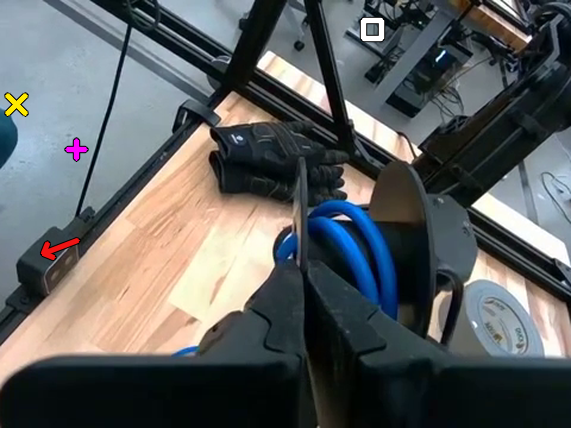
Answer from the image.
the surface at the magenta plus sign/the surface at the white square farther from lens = the surface at the white square
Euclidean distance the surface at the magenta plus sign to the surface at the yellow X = 28 cm
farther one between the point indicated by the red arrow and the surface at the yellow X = the surface at the yellow X
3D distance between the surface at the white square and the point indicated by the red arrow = 327 cm
